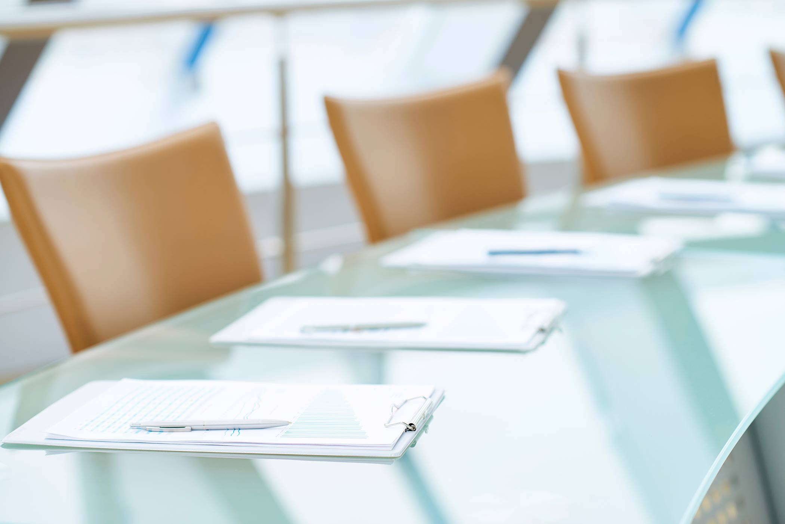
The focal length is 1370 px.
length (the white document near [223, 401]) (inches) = 14.0
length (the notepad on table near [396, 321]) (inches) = 13.5
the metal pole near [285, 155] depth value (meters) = 2.767
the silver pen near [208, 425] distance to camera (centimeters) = 111.6
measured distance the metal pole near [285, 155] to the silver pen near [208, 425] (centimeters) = 168.9
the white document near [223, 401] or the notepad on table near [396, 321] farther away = notepad on table
